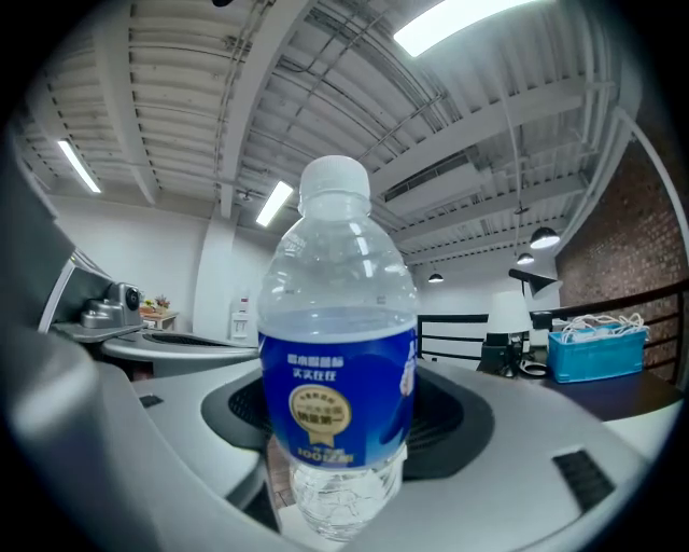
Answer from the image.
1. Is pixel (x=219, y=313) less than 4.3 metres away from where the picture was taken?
Yes.
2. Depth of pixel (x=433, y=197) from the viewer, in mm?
Approx. 1980 millimetres.
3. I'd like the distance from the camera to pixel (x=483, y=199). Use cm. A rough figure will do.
Approx. 217 centimetres.
